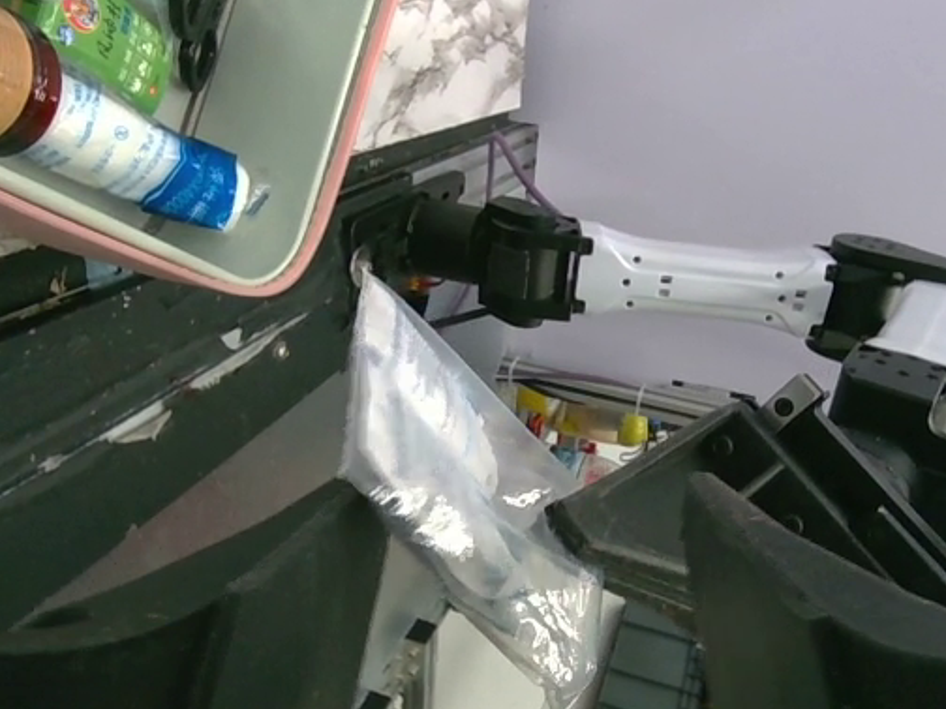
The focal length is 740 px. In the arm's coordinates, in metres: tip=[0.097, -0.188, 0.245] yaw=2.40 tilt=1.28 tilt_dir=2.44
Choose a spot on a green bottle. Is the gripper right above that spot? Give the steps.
Green bottle: at (98, 30)
Where the gripper would land: (500, 480)
Gap right in the image: about 0.133 m, after correcting for the viewing angle (in raw pixels, the point is left of the landing spot)
Gap up in the image: about 0.019 m
Image right, in the arm's axes = (cos(yaw), sin(yaw)) = (cos(2.40), sin(2.40)) = (-0.737, 0.675)
Image up, in the arm's axes = (-sin(yaw), cos(yaw)) = (-0.675, -0.737)
Move = gap right * image right + gap up * image up = 0.133 * (-0.737, 0.675) + 0.019 * (-0.675, -0.737) = (-0.111, 0.076) m
Target = tip + move = (0.097, -0.188) + (-0.111, 0.076) = (-0.014, -0.112) m
Length of the move = sqrt((-0.111)^2 + 0.076^2) = 0.135 m
Lined up (within 0.02 m)? 0.135 >= 0.02, so no
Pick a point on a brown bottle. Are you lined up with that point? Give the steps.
Brown bottle: at (6, 66)
Where the gripper would land: (500, 480)
Gap right in the image: about 0.076 m, after correcting for the viewing angle (in raw pixels, the point is left of the landing spot)
Gap up in the image: about 0.032 m
Image right, in the arm's axes = (cos(yaw), sin(yaw)) = (cos(2.40), sin(2.40)) = (-0.737, 0.675)
Image up, in the arm's axes = (-sin(yaw), cos(yaw)) = (-0.675, -0.737)
Move = gap right * image right + gap up * image up = 0.076 * (-0.737, 0.675) + 0.032 * (-0.675, -0.737) = (-0.078, 0.028) m
Target = tip + move = (0.097, -0.188) + (-0.078, 0.028) = (0.019, -0.160) m
Length of the move = sqrt((-0.078)^2 + 0.028^2) = 0.083 m
Lined up (within 0.02 m)? 0.083 >= 0.02, so no
